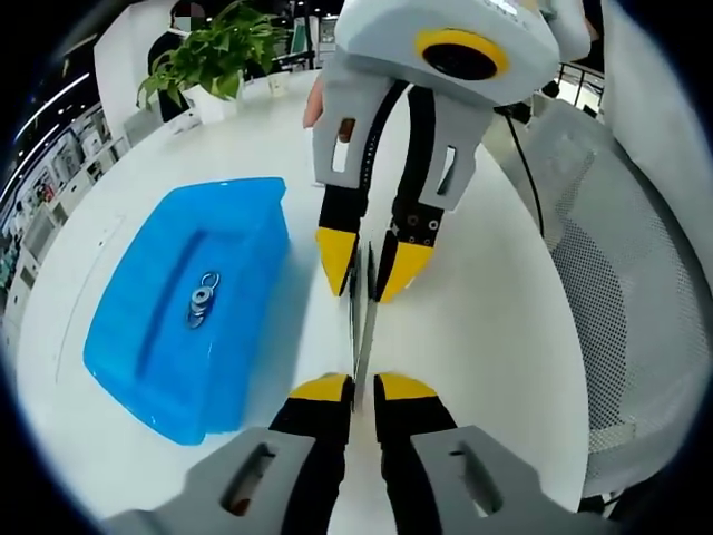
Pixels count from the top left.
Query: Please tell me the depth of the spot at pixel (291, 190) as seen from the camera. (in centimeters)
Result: Roughly 22.9 centimeters
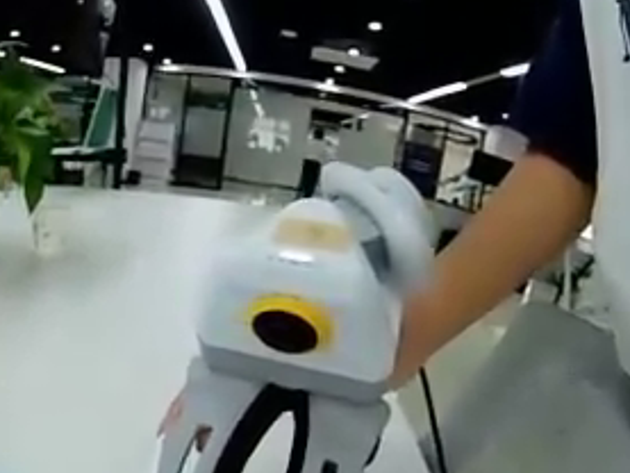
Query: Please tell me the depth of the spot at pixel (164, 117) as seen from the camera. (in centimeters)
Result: Roughly 554.1 centimeters
